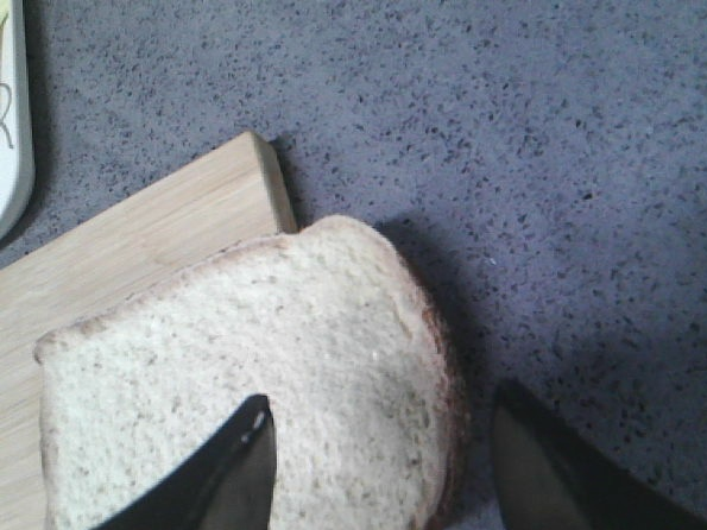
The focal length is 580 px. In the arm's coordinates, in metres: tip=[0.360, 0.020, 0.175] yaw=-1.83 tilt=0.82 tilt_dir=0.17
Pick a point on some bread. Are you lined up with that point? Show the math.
Bread: at (315, 320)
Spot straight below the gripper: (447, 444)
Offset right in the picture: about -0.036 m
Offset up in the picture: about 0.036 m
Picture right, in the arm's axes = (cos(yaw), sin(yaw)) = (cos(-1.83), sin(-1.83)) = (-0.256, -0.967)
Picture up, in the arm's axes = (-sin(yaw), cos(yaw)) = (0.967, -0.256)
Move = offset right * picture right + offset up * picture up = -0.036 * (-0.256, -0.967) + 0.036 * (0.967, -0.256) = (0.044, 0.026) m
Target = tip + move = (0.360, 0.020) + (0.044, 0.026) = (0.404, 0.046) m
Length of the move = sqrt(0.044^2 + 0.026^2) = 0.051 m
Lined up (within 0.02 m)? 0.051 >= 0.02, so no
